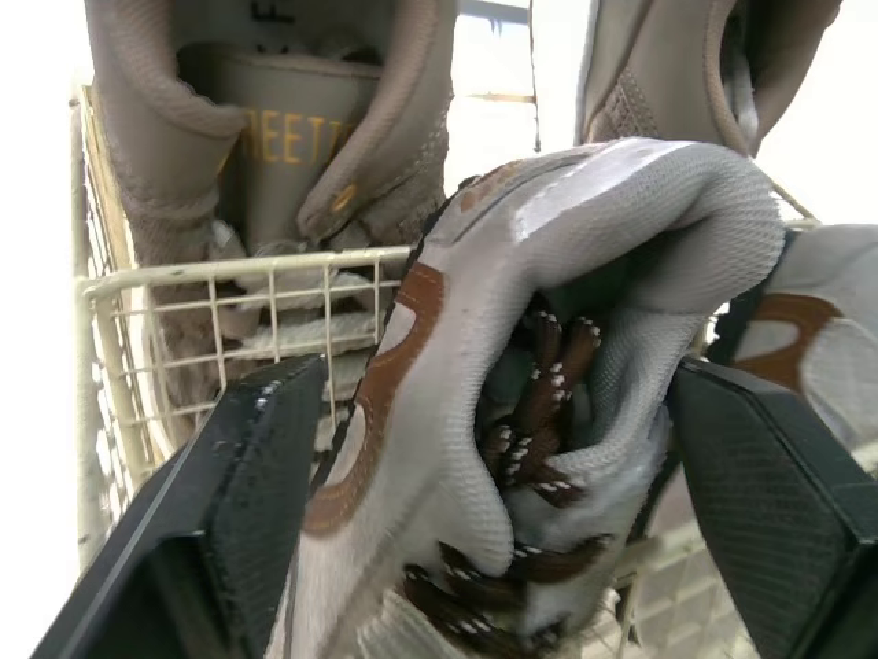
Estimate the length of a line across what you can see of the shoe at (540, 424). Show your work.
Actual span ~ 5.6 cm
Opposite edges: (380, 344), (650, 479)
Span in pixels = sqrt((650 - 380)**2 + (479 - 344)**2) = 302 px
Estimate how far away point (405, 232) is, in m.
0.151
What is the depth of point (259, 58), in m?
0.119
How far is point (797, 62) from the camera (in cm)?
18.6
